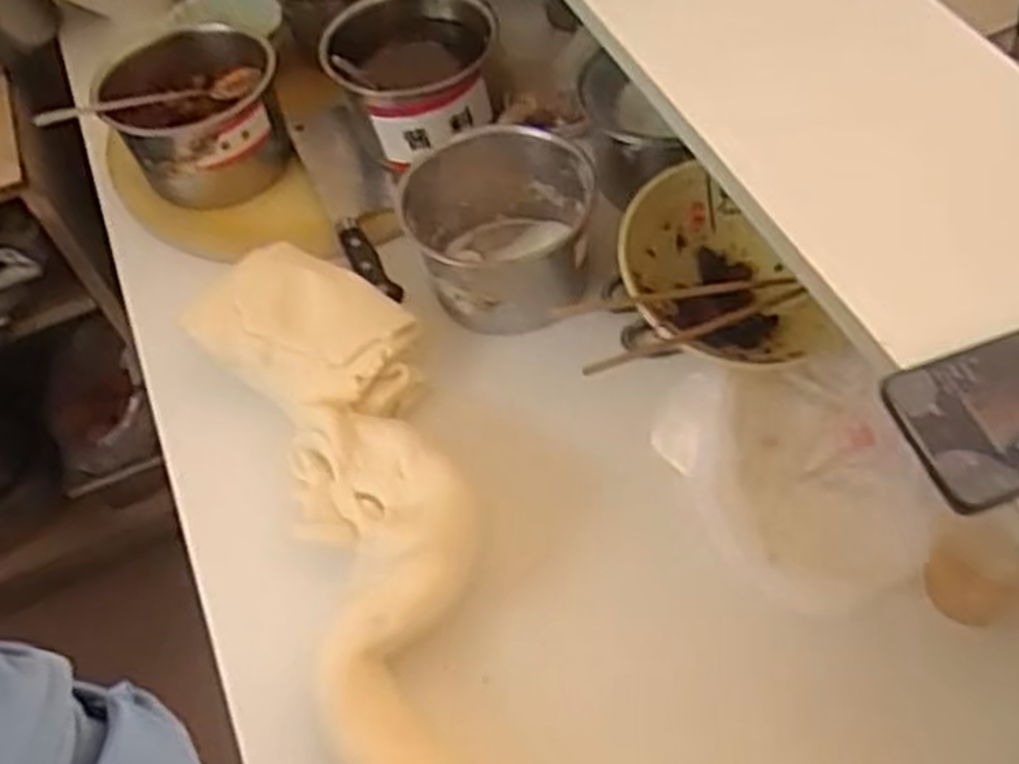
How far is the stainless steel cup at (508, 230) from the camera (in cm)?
82.0
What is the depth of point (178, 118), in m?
0.865
